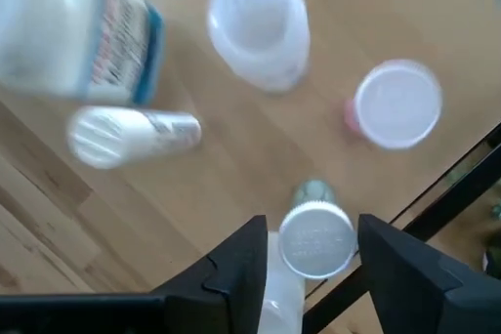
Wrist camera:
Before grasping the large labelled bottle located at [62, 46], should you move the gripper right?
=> no
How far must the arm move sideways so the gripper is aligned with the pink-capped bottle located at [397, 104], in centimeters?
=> 2.4 to the right
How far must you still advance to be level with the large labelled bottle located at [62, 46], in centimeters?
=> 0.8
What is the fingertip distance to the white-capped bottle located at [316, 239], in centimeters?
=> 0.5
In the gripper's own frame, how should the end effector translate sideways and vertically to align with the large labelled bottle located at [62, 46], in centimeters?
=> 8.0 to the left / 5.8 up
